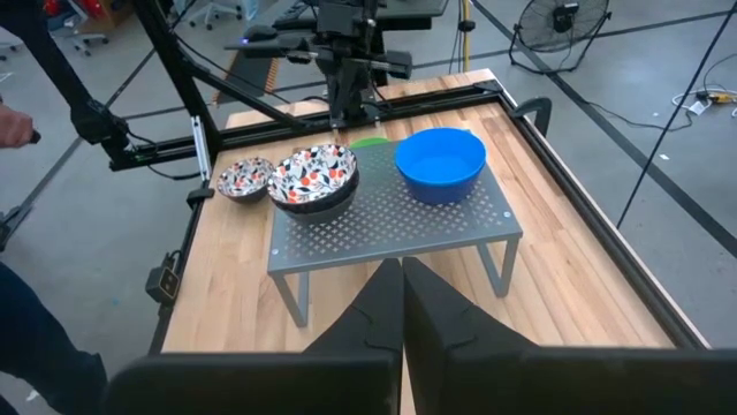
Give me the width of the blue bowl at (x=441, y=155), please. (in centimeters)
11.3
